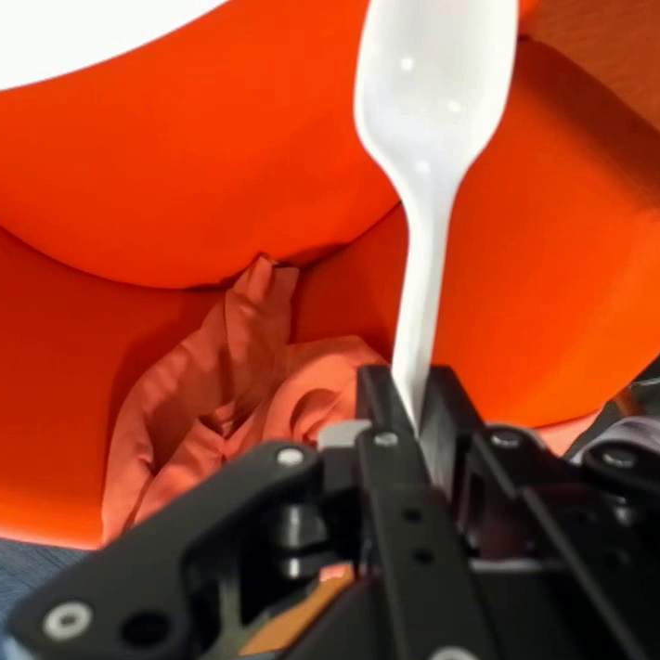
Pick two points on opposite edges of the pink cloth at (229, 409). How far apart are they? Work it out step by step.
Actual span ≈ 35.0 cm
Opposite edges: (102, 534), (300, 342)
Span in the image = √((300 - 102)² + (534 - 342)²) = 276 px
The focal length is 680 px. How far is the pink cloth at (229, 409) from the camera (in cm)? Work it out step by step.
Depth = focal length · actual span / span in the image = 680 · 35.0 / 276 = 86.2 cm
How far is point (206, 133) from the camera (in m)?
0.818
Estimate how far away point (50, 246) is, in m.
0.935
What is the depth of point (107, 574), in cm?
9.2
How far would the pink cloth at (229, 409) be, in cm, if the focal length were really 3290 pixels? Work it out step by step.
Depth = focal length · actual span / span in the image = 3290 · 35.0 / 276 = 417.2 cm
